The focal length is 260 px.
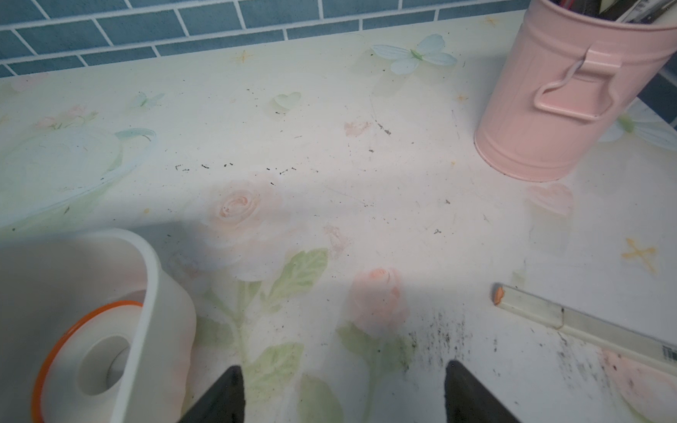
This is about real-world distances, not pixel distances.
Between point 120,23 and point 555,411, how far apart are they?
0.659 m

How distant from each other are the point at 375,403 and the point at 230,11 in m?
0.516

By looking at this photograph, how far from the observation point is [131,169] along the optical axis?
0.286m

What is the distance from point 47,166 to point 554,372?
1.673 feet

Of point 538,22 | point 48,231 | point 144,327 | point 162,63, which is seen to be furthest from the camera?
point 162,63

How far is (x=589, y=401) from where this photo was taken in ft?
0.488

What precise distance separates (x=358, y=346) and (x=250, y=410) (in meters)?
0.076

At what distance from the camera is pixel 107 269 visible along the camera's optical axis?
0.588 ft

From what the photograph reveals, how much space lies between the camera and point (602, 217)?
0.217m

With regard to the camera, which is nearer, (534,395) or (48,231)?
(534,395)

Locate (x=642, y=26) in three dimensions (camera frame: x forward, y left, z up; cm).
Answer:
(14.8, -16.6, 9.4)

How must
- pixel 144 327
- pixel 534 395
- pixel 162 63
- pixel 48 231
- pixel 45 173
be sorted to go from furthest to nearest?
1. pixel 162 63
2. pixel 45 173
3. pixel 48 231
4. pixel 534 395
5. pixel 144 327

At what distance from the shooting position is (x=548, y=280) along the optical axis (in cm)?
19.0

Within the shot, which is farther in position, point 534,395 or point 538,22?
point 538,22

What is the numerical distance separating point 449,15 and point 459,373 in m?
0.536

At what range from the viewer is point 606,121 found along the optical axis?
19.5 centimetres

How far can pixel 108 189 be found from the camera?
0.271 m

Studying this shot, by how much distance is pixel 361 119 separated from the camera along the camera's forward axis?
1.007 feet

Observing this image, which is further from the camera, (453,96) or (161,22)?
(161,22)

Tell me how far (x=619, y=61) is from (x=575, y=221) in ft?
0.367

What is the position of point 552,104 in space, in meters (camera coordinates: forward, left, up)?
(0.190, -0.153, 0.071)

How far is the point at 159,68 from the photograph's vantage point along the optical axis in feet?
1.333

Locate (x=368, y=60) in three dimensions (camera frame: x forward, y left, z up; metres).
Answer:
(0.378, -0.043, 0.198)
